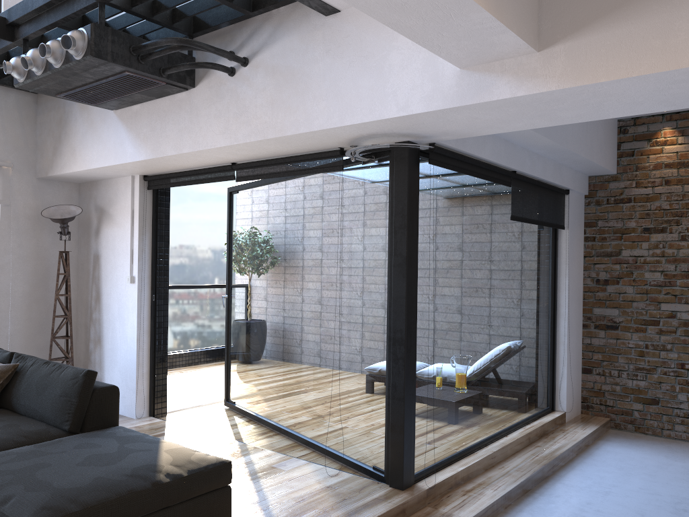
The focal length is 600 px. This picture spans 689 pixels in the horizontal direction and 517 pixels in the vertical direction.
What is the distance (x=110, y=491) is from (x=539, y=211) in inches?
153

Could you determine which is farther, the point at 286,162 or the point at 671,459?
the point at 671,459

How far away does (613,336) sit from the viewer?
5.69 metres

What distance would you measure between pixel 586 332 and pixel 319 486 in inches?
137

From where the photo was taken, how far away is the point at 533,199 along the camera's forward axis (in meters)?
4.90

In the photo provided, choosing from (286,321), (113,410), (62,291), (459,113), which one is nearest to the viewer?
(459,113)

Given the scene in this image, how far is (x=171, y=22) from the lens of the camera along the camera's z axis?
3.75m

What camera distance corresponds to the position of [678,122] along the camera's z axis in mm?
5364

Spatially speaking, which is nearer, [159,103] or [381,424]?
[381,424]

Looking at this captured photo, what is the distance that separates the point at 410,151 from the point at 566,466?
280 cm

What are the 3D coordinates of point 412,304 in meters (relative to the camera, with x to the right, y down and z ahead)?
(0.41, 0.22, 3.55)

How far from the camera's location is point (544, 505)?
3.83 meters

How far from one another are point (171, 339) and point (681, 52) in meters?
6.81

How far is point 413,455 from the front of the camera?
3.59 meters

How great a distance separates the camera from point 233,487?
3502 mm

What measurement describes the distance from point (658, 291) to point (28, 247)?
5.68 metres

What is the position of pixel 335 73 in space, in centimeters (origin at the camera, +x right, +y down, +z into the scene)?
(-5, -104, 319)

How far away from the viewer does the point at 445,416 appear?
13.0 ft

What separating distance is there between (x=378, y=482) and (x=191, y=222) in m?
40.7

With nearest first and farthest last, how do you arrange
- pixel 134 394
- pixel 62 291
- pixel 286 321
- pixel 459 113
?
pixel 459 113, pixel 286 321, pixel 134 394, pixel 62 291

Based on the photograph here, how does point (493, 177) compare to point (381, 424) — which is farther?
point (493, 177)

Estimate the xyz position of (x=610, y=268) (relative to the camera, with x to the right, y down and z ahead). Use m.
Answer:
(2.55, 0.01, 5.71)

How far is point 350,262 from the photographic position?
13.1 feet
